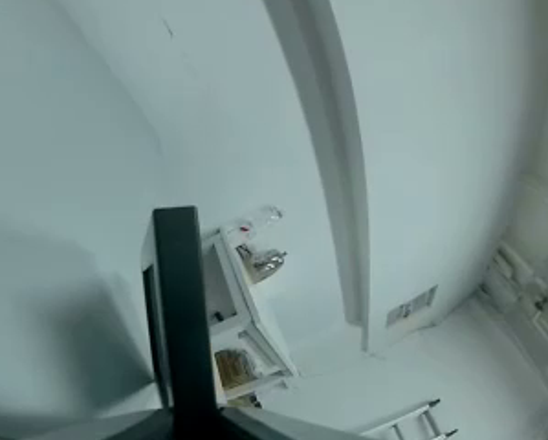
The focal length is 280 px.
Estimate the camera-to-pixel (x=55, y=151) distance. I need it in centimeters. 24.3 cm.
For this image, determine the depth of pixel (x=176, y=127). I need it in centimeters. 99.7 cm.
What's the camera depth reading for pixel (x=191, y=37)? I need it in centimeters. 85.4 cm.
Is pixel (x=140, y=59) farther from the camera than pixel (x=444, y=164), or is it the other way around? Pixel (x=444, y=164).
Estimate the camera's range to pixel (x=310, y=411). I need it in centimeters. 277.3 cm.
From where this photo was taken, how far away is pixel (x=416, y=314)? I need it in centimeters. 287.9 cm.
